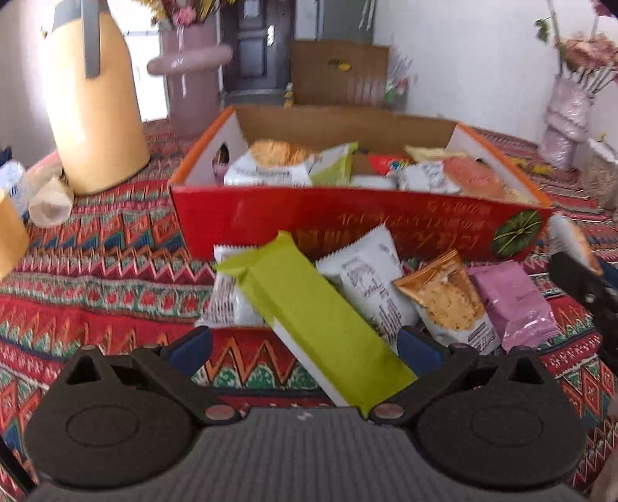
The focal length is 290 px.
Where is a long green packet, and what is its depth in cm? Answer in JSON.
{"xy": [321, 321], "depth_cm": 14.9}
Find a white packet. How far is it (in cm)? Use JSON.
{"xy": [371, 278], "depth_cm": 17.0}
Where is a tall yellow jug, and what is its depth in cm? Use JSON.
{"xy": [93, 108], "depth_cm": 24.4}
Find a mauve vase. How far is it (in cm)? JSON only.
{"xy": [193, 77], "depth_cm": 37.2}
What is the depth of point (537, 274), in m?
0.222
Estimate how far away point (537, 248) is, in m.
0.252
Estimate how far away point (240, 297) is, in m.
0.168
